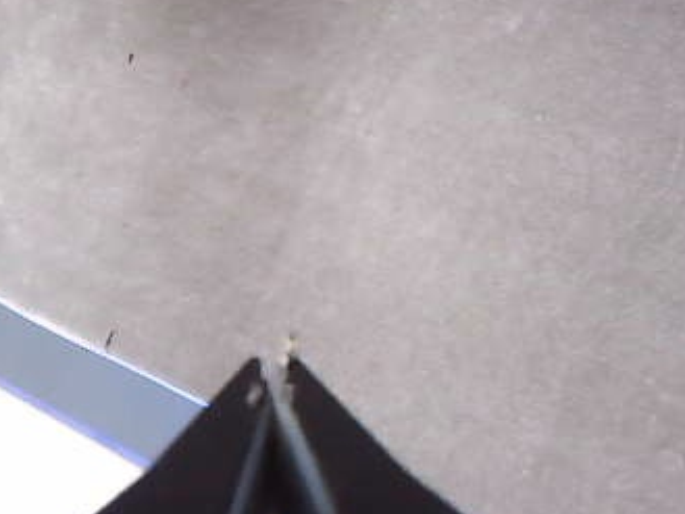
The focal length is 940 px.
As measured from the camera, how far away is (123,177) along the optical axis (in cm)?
49.5

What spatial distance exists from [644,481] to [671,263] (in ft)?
0.27

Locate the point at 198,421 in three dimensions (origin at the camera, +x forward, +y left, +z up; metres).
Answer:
(0.107, 0.016, -0.019)

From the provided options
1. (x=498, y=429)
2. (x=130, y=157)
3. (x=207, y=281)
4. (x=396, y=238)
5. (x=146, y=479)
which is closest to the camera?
(x=146, y=479)

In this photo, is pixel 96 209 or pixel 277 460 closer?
pixel 277 460

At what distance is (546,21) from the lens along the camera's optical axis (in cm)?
41.8

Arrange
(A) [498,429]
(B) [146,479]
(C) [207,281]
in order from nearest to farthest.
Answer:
(B) [146,479]
(A) [498,429]
(C) [207,281]

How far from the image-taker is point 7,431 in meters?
0.48

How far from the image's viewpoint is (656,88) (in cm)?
39.3

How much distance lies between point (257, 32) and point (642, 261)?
0.733 ft

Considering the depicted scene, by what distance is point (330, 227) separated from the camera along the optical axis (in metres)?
0.44

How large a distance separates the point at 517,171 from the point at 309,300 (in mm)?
110

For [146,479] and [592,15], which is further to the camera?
[592,15]

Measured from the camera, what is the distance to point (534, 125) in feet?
1.34

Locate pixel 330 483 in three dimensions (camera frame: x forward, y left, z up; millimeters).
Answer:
(94, 1, -22)

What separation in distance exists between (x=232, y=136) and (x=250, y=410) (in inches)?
14.67

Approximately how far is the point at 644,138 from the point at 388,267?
0.12 m

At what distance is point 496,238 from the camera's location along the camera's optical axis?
0.41 metres

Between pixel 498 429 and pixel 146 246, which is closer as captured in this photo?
pixel 498 429

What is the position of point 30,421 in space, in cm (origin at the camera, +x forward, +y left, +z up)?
(48.1, 16.1, -8.5)

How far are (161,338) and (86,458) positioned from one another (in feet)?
0.23

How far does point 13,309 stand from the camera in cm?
50.7

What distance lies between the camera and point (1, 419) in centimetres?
48.8
